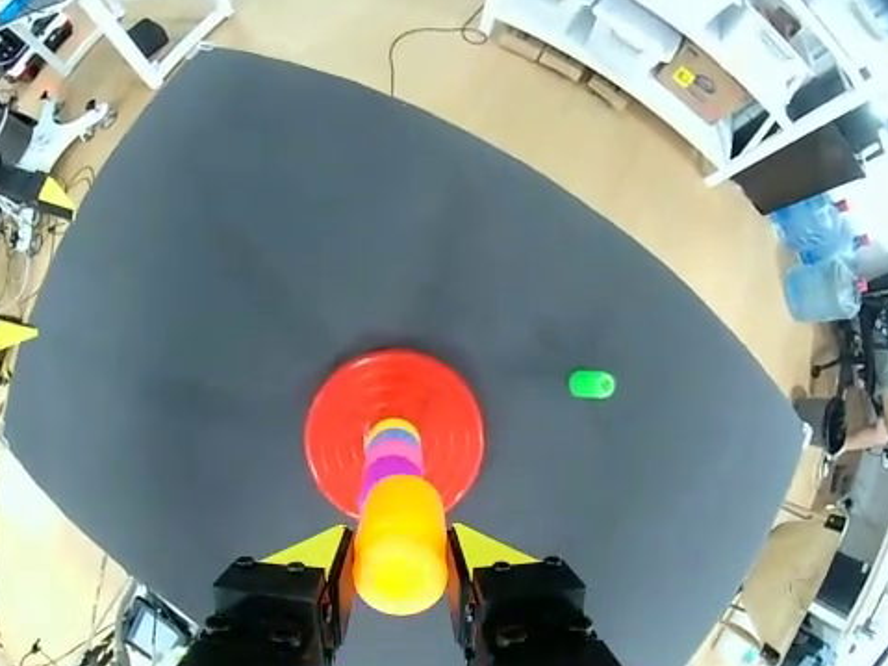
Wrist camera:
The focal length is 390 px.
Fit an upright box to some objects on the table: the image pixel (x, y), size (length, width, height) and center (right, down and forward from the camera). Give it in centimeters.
green cylinder: [583, 383], [3.0, 2.9, 5.3], [14.4, 4.7, 37.1] cm

